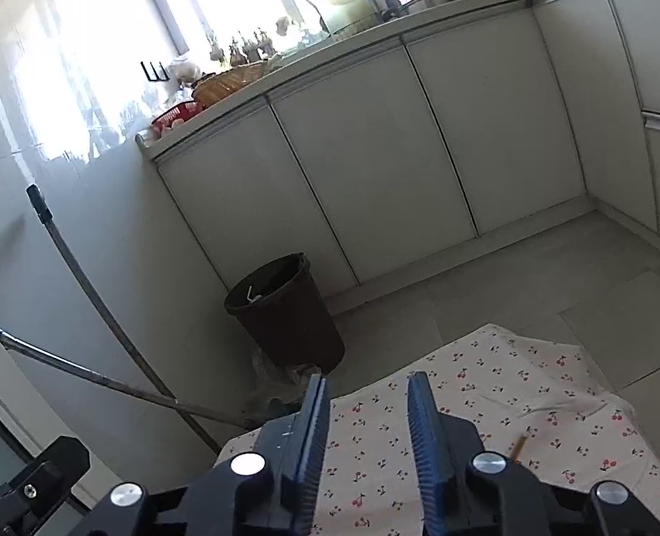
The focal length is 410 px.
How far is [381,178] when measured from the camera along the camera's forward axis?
3.710 ft

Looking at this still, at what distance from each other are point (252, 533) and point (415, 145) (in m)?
1.12

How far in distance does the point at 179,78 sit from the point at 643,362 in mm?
1798

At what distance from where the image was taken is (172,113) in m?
1.16

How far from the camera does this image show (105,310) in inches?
25.09

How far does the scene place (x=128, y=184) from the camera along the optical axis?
0.99m

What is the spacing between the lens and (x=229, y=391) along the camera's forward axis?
105.0cm

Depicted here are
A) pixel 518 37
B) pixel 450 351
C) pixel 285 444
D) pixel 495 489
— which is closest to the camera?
pixel 495 489

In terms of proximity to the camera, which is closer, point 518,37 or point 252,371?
point 518,37

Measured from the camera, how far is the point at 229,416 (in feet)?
2.39

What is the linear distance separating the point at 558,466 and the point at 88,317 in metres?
0.80

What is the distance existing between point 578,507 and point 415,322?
109.6cm

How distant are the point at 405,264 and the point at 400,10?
84.5cm

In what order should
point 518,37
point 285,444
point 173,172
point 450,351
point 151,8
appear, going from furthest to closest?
point 151,8 → point 173,172 → point 518,37 → point 450,351 → point 285,444

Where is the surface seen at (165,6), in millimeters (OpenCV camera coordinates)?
(-785, -1197, 1477)

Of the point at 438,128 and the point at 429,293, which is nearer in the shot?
the point at 438,128

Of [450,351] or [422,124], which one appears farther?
[422,124]

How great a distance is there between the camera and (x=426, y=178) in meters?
1.12

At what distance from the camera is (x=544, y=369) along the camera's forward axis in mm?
468

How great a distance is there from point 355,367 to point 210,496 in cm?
103.7

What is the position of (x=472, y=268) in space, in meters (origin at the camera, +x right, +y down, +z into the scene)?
(0.446, -0.002, 1.225)

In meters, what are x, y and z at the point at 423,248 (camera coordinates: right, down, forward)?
(0.284, -0.062, 1.219)

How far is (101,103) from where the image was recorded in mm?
962
